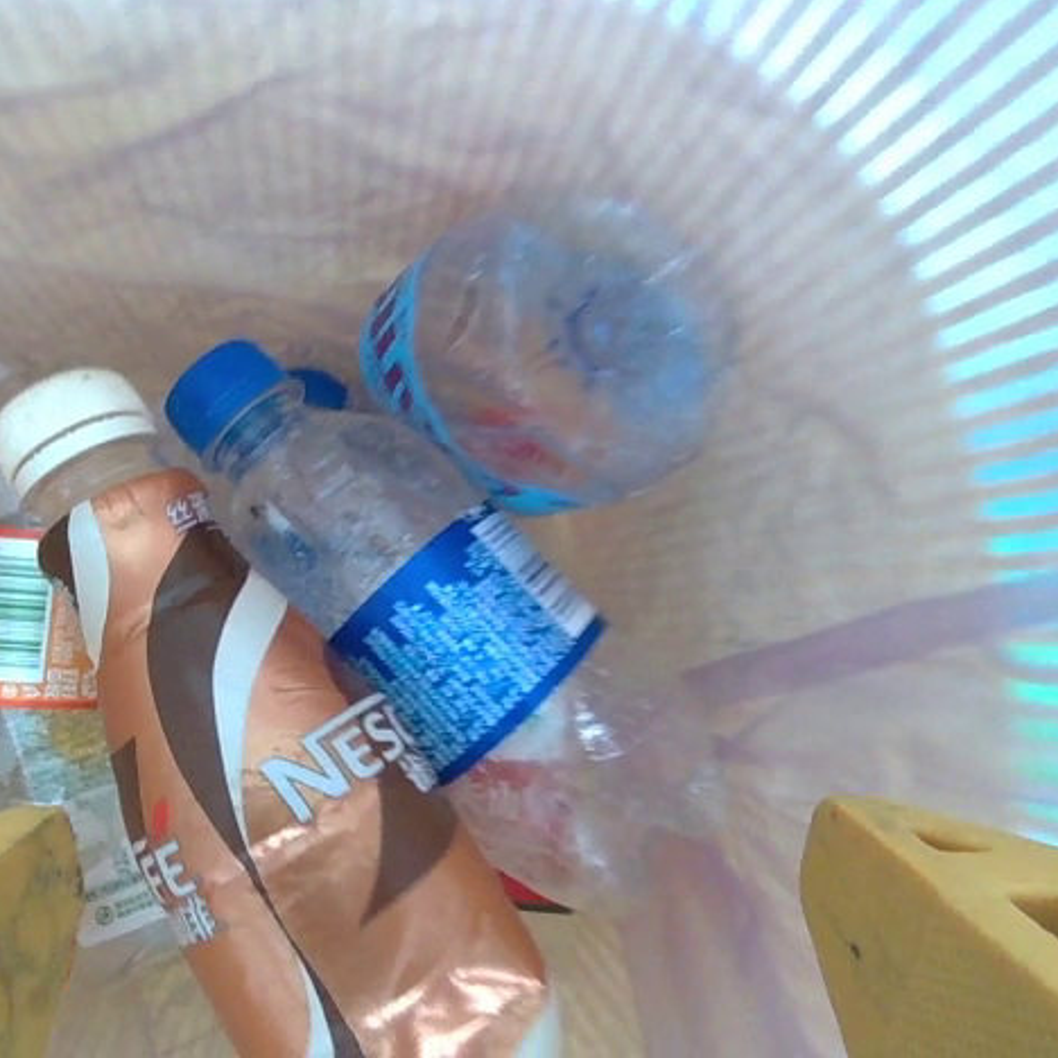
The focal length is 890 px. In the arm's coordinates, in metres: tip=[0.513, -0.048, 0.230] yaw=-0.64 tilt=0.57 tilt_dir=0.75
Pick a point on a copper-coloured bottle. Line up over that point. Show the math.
Copper-coloured bottle: pixel (299, 812)
Spot straight below the gripper: (397, 748)
Offset right in the picture ≈ -0.018 m
Offset up in the picture ≈ -0.010 m
Picture right, in the arm's axes = (cos(yaw), sin(yaw)) = (cos(-0.64), sin(-0.64)) = (0.802, -0.597)
Picture up, in the arm's axes = (-sin(yaw), cos(yaw)) = (0.597, 0.802)
Move = offset right × picture right + offset up × picture up = -0.018 × (0.802, -0.597) + (-0.010) × (0.597, 0.802) = (-0.020, 0.003) m
New position = tip + move = (0.513, -0.048) + (-0.020, 0.003) = (0.493, -0.045) m
Length of the move = √((-0.020)² + 0.003²) = 0.02022 m
Lined up to begin with (within 0.02 m)? 0.02022 ≥ 0.02, so no
